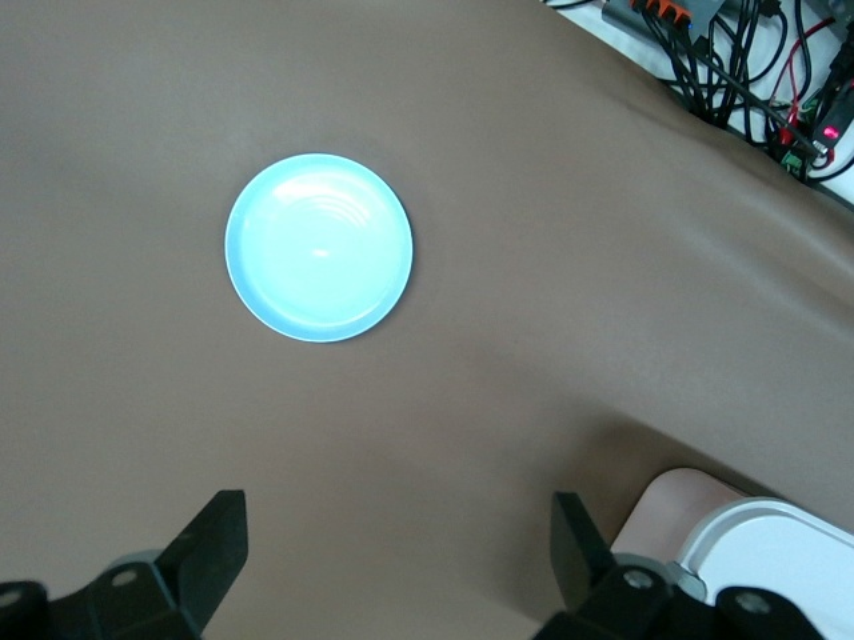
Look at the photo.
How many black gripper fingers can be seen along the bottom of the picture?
There are two black gripper fingers.
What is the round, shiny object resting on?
It is resting on a smooth brownish-grey surface.
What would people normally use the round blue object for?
Serving or holding food
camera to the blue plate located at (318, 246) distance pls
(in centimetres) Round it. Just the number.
53
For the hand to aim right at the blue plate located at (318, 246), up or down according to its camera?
up
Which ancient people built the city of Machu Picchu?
Machu Picchu was built by the Inca.
